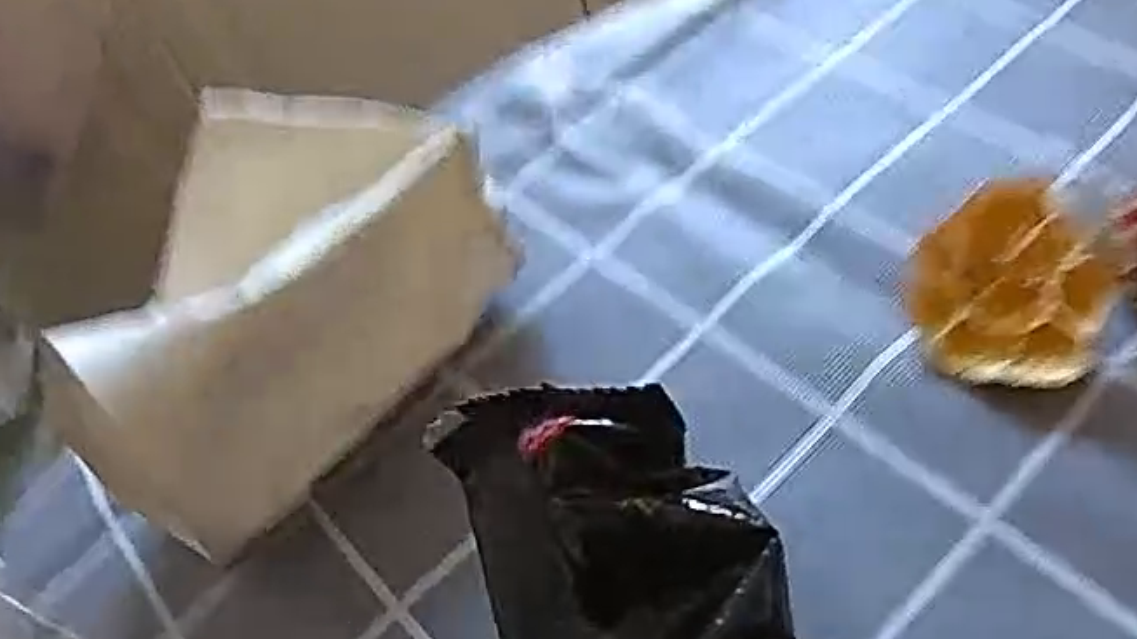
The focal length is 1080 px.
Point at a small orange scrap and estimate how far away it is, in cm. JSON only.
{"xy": [1007, 281], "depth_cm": 18.8}
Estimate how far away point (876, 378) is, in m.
0.193
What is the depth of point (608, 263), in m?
0.224
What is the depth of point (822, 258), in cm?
21.2
